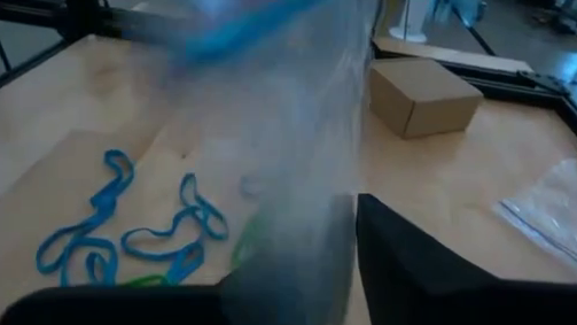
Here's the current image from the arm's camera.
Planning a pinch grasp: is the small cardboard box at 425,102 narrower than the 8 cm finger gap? No
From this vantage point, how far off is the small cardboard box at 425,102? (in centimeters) 41.7 cm
